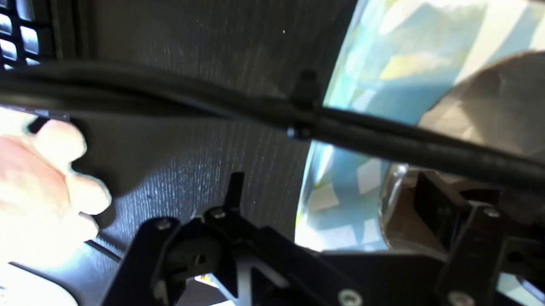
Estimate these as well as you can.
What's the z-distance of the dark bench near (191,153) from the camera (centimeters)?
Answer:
29.0
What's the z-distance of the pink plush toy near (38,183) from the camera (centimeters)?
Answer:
27.7
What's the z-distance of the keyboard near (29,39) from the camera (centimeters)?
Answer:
23.0
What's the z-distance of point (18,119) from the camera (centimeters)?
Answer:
28.4
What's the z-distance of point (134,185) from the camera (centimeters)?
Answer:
32.3
